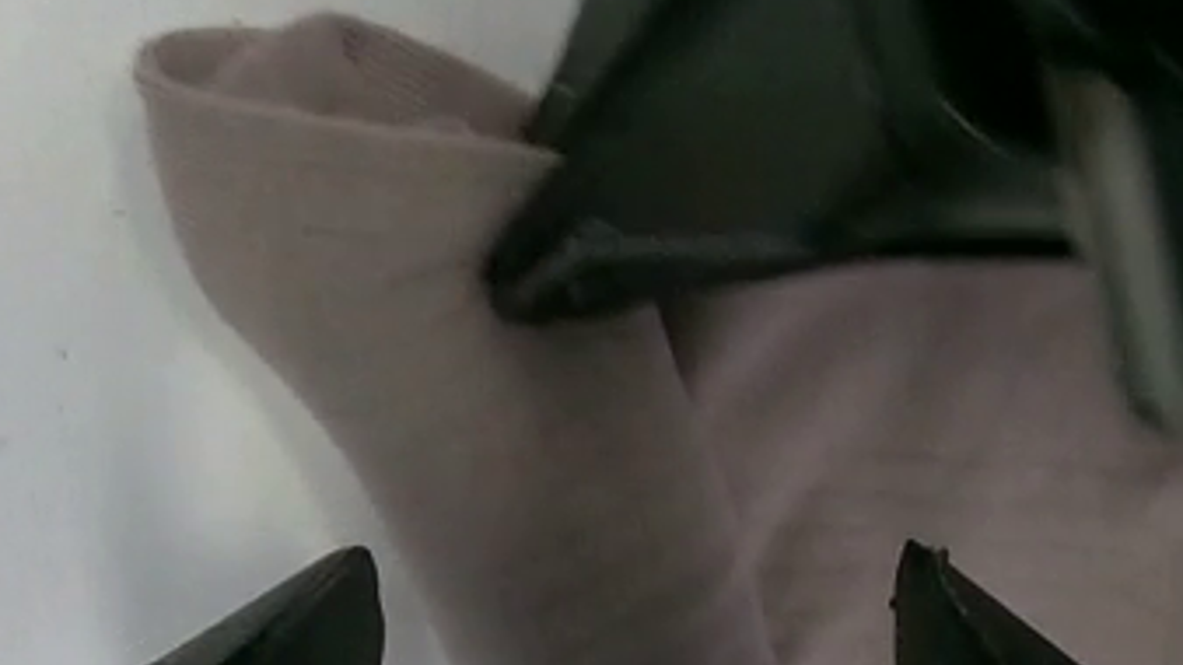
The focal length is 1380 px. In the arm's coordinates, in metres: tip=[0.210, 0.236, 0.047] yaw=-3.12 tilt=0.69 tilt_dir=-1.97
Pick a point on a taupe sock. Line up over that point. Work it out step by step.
Taupe sock: at (645, 509)
Going straight down, the gripper lands at: (608, 557)
Offset right in the image ≈ 0.005 m
Offset up in the image ≈ 0.005 m
Image right, in the arm's axes = (cos(yaw), sin(yaw)) = (cos(-3.12), sin(-3.12)) = (-1.000, -0.022)
Image up, in the arm's axes = (-sin(yaw), cos(yaw)) = (0.022, -1.000)
Move = offset right × image right + offset up × image up = 0.005 × (-1.000, -0.022) + 0.005 × (0.022, -1.000) = (-0.005, -0.005) m
Goal = tip + move = (0.210, 0.236) + (-0.005, -0.005) = (0.205, 0.231) m
Distance to move = √((-0.005)² + (-0.005)²) = 0.007 m
Lined up before the move (within 0.02 m)? 0.007 < 0.02, so yes
